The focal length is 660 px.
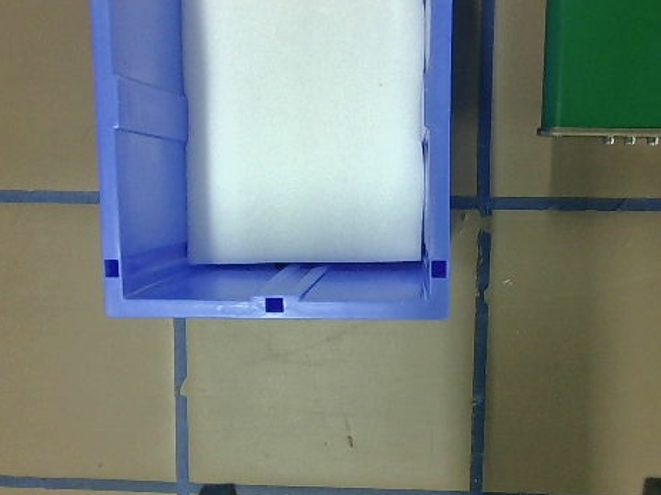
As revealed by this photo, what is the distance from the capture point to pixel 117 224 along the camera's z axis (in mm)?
398

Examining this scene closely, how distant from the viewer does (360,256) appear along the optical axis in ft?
1.58

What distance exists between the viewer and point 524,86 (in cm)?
48.8

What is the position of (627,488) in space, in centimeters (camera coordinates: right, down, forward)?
(23.8, 19.4, 50.8)

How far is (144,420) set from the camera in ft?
1.83

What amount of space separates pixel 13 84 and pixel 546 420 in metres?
0.50

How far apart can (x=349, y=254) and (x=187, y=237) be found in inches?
4.70

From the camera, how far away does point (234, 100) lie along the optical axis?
0.48m

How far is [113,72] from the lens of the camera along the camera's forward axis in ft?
1.28

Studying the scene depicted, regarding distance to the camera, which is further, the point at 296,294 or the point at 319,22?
the point at 319,22

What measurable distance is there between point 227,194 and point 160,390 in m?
0.18

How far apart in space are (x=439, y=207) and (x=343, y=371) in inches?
8.19

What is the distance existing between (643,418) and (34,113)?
538mm

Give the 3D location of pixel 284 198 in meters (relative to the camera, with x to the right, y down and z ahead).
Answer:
(-0.033, -0.035, 0.486)

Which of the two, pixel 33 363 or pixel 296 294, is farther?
pixel 33 363

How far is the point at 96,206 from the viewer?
54.5 centimetres

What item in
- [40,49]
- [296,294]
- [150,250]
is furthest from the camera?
[40,49]

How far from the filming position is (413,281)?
0.44m

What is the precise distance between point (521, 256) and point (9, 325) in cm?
42.1

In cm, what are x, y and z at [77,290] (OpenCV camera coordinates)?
(-20.4, 3.5, 55.5)

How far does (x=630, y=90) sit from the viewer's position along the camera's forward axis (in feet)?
1.34

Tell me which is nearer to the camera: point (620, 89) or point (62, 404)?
point (620, 89)

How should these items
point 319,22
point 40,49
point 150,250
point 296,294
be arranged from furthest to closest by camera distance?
point 40,49 → point 319,22 → point 150,250 → point 296,294
